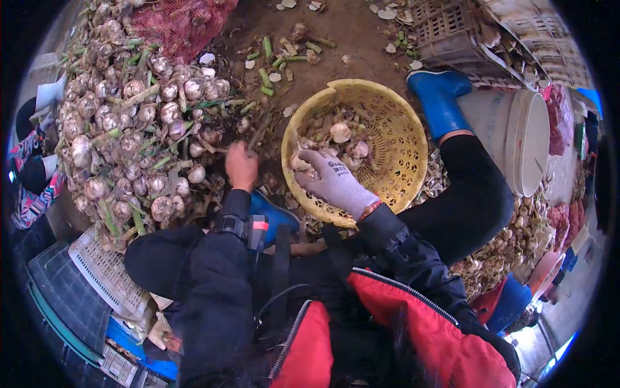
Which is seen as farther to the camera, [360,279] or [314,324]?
[360,279]

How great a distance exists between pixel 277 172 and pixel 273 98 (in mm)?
213

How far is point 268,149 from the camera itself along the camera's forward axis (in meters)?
0.551

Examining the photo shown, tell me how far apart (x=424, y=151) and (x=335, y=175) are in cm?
25.1

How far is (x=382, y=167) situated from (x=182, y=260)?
531mm

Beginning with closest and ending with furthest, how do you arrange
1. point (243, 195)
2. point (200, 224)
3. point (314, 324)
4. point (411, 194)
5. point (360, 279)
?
point (314, 324) → point (360, 279) → point (243, 195) → point (411, 194) → point (200, 224)

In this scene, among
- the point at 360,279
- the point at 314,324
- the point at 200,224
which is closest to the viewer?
the point at 314,324

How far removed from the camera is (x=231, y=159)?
0.406 metres

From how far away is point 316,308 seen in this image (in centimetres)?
20.0

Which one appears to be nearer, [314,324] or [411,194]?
[314,324]

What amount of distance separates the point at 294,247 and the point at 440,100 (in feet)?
1.726

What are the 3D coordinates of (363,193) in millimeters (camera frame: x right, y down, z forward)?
(84, 10, 297)

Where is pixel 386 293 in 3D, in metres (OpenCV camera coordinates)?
(0.084, 0.115, 0.179)

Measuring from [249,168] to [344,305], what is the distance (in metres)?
0.335

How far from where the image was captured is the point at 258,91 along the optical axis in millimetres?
482

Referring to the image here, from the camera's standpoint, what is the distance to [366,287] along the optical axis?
0.205 metres

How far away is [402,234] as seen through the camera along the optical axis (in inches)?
10.52

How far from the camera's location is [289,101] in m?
0.502

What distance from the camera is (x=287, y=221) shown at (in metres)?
0.506

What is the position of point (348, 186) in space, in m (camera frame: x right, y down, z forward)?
(0.061, -0.001, 0.299)

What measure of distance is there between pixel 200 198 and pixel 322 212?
35.2 centimetres

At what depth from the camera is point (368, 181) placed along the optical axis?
553mm

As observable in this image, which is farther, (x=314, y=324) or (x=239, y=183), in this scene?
(x=239, y=183)
